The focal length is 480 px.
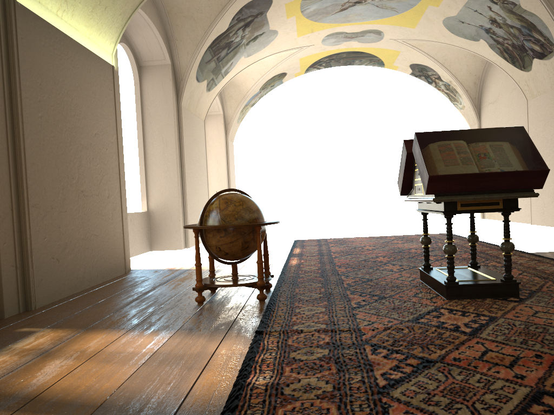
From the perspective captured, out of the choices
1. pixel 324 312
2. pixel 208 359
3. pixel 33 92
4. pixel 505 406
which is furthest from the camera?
pixel 33 92

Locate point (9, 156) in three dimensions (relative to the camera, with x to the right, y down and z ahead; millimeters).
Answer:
(-3334, -757, 5978)

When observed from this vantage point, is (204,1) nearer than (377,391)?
No

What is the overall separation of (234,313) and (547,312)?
3.21 metres

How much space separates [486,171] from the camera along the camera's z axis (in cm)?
509

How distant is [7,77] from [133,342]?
3.92 meters

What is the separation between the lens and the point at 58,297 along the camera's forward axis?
680 centimetres

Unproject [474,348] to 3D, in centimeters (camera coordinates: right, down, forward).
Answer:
(153, 102, 372)

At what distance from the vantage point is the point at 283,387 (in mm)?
3115

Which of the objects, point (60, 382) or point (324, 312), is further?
point (324, 312)

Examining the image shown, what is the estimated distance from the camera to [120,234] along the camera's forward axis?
359 inches

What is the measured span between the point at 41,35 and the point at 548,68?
13.7m

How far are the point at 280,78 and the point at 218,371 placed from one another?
19.9m

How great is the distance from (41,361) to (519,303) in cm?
468

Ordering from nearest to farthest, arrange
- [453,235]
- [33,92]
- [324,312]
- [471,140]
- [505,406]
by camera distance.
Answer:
1. [505,406]
2. [324,312]
3. [471,140]
4. [33,92]
5. [453,235]

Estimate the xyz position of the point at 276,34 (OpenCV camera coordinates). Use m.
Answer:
(-0.01, -6.26, 16.46)

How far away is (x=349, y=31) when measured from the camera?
18.0m

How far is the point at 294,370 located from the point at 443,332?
1515 mm

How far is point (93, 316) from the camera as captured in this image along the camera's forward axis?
5634 millimetres

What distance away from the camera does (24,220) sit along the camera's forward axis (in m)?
6.14

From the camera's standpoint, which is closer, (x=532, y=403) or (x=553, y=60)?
(x=532, y=403)

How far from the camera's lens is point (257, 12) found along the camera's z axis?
13976 mm

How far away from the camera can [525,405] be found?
2.68 metres
